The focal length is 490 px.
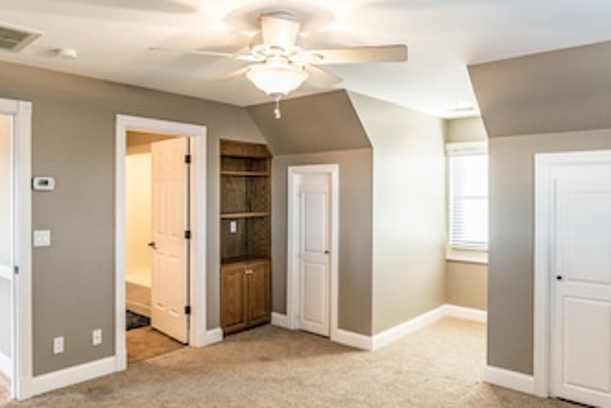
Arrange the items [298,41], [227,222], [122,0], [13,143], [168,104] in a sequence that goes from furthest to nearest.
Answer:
[227,222], [168,104], [13,143], [298,41], [122,0]

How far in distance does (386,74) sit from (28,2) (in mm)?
2498

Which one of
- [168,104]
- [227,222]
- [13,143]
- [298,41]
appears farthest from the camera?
[227,222]

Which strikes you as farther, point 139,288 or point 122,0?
point 139,288

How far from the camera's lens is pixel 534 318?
13.3 feet

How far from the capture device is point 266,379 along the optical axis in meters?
4.10

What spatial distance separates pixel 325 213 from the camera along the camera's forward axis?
5.40 meters

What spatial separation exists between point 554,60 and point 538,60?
0.31 feet

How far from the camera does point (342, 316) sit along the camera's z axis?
5204mm

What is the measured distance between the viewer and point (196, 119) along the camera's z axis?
4.71m

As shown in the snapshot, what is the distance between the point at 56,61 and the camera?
339 centimetres

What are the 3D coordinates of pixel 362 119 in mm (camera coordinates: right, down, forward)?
(515, -805, 4678)

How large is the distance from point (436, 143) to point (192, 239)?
314 centimetres

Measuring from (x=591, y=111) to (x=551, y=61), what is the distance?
21.9 inches

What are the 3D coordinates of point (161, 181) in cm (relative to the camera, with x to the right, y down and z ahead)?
(-156, -24, 514)

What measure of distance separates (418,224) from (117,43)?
3.91 m

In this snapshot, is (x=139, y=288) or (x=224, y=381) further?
(x=139, y=288)

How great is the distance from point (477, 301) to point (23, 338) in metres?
4.89

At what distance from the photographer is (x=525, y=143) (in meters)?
4.03

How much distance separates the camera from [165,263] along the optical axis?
5.17m

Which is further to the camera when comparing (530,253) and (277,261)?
(277,261)

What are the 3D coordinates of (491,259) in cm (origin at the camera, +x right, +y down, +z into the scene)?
(150, 45, 421)

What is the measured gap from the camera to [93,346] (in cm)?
396
